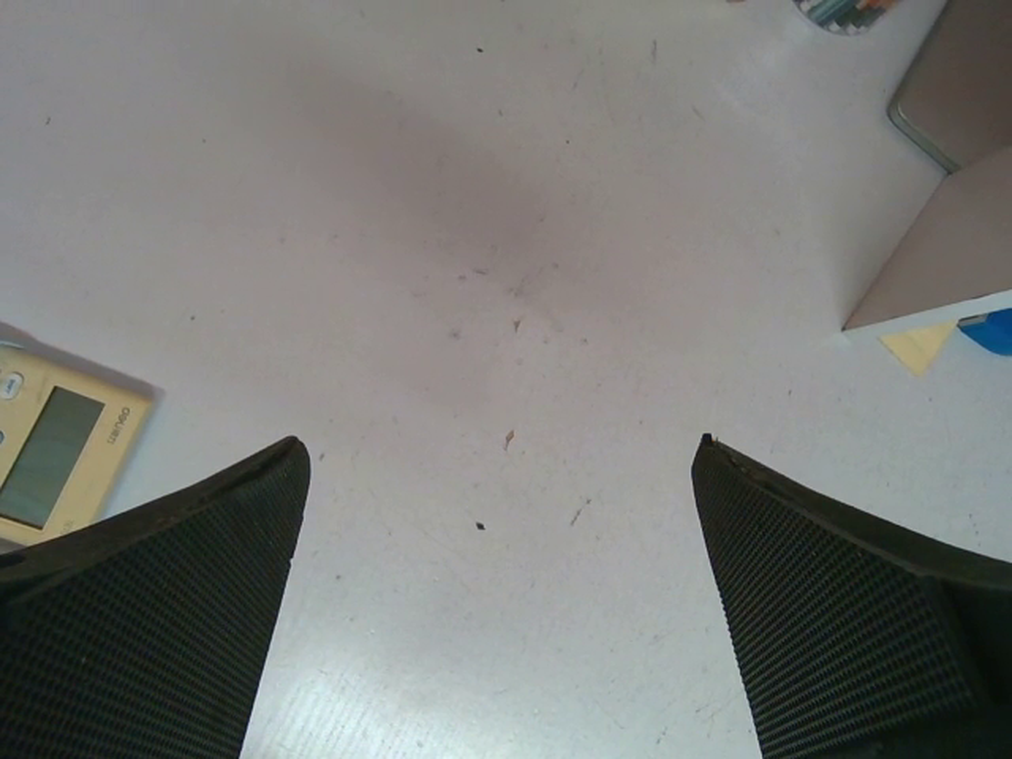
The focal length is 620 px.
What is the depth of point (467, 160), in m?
0.348
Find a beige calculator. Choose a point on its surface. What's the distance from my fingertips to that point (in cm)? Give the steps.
Where the fingertips would meet: at (499, 453), depth ≈ 14.9 cm
Beige calculator: at (71, 426), depth ≈ 27.8 cm
Forward = object depth - fingertip depth = 27.8 - 14.9 = 12.9 cm
Right of the fingertips ≈ -19.5 cm
Down from the fingertips ≈ 0.3 cm
Distance = √(forward² + right² + down²) = √(12.9² + (-19.5)² + 0.3²) = 23.4 cm
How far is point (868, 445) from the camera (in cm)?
38.7
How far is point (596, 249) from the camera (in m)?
0.360
